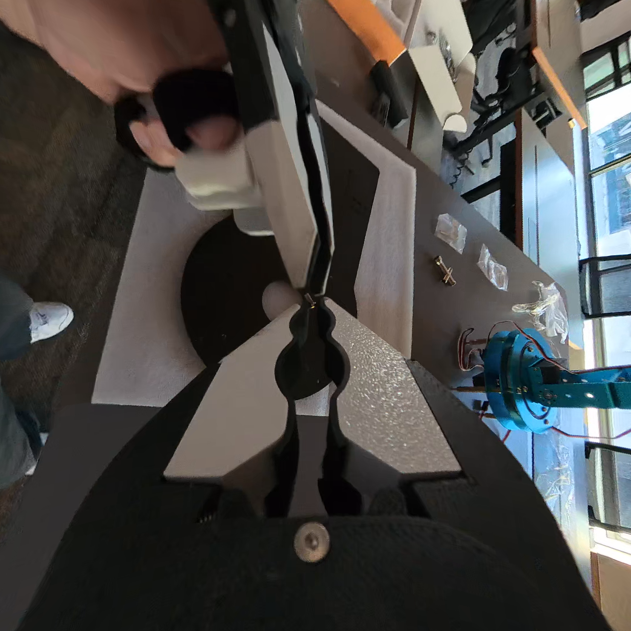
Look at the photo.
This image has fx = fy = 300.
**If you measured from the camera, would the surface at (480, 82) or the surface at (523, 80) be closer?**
surface at (523, 80)

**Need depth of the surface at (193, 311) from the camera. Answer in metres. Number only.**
0.21

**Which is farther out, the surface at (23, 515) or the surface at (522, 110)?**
surface at (522, 110)

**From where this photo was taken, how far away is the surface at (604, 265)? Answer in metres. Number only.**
2.14

